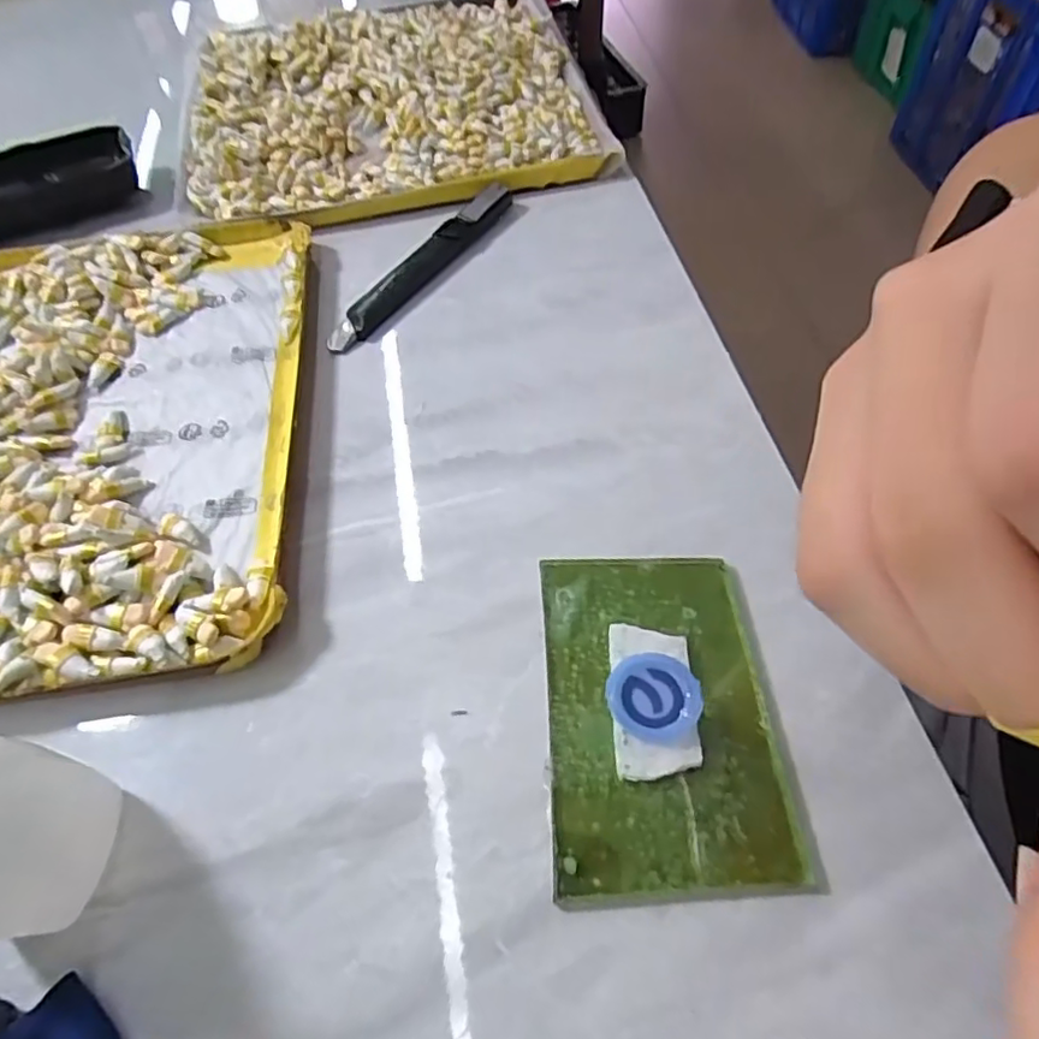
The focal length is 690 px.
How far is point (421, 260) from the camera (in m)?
0.330
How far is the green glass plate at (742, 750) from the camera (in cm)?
21.2
